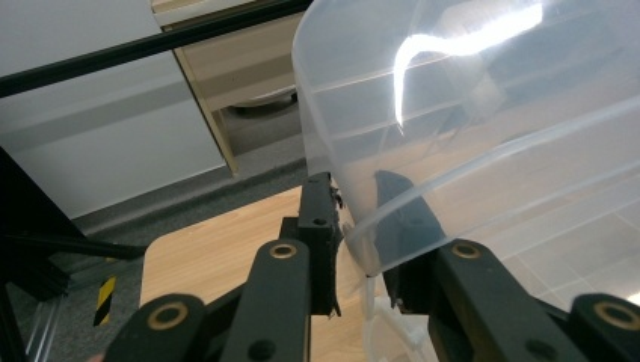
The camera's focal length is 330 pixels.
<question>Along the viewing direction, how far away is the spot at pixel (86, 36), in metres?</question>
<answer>It's roughly 1.048 metres from the lens.</answer>
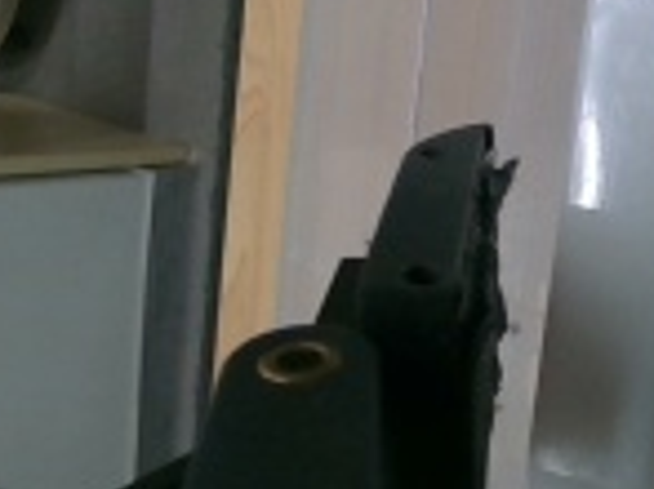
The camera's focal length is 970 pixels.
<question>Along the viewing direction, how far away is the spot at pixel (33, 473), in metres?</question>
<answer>It's roughly 1.563 metres from the lens.</answer>
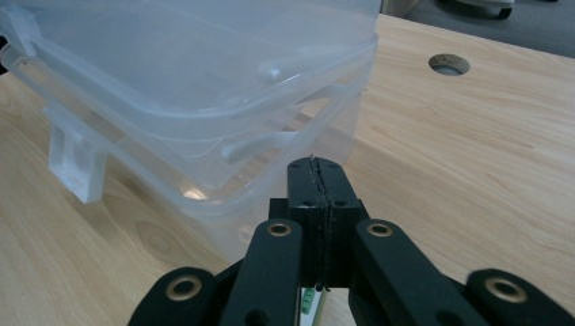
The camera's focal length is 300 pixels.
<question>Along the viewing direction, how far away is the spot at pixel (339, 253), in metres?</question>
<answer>It's roughly 0.084 metres from the lens.</answer>
